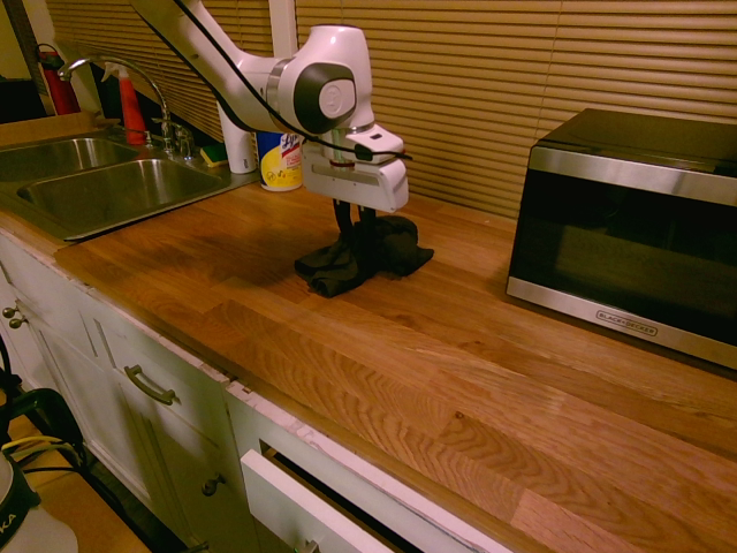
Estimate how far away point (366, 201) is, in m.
0.699
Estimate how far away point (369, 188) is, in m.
0.684
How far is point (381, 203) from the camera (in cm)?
68.1
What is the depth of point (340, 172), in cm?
71.2
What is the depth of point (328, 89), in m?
0.555
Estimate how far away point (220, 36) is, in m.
0.554
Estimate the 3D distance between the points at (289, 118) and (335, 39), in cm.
12.1
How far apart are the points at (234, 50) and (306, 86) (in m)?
0.126
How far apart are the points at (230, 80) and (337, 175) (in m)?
0.208
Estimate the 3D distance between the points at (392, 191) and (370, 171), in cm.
4.6
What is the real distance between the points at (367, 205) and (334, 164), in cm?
8.0
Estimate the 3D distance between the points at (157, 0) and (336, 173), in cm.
34.9
